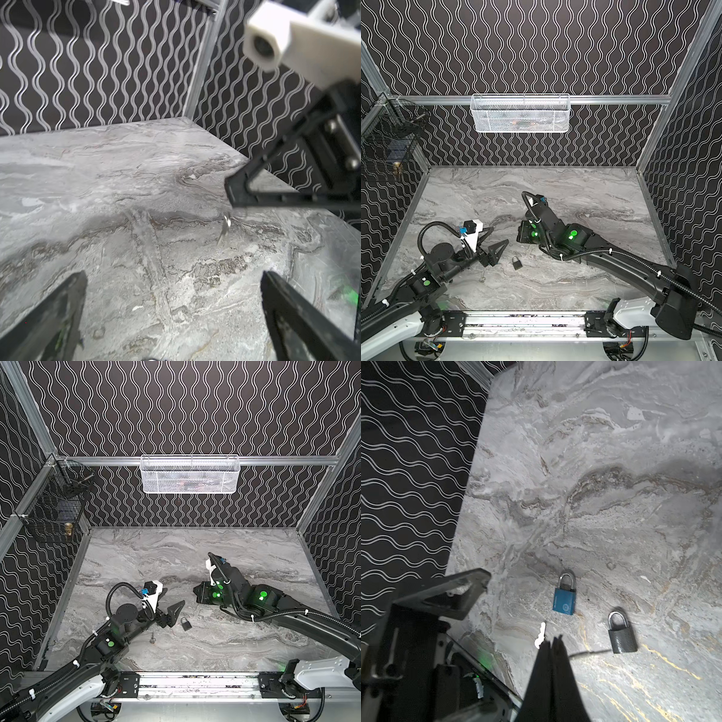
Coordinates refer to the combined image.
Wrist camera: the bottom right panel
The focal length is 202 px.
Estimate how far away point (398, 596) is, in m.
0.170
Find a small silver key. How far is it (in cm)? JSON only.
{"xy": [540, 636], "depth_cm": 35.4}
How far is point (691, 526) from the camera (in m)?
0.257
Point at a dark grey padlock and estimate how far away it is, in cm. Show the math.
Pixel: (621, 638)
Opposite edges: (608, 633), (632, 628)
Size in pixels = √((632 - 608)² + (633 - 628)²) = 25 px
Physical size ≈ 3.3 cm
Distance from the camera = focal length · physical size / size in pixels = 202 · 3.3 / 25 = 26.7 cm
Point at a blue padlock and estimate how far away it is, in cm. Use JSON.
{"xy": [563, 600], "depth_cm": 32.8}
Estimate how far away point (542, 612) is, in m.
0.363
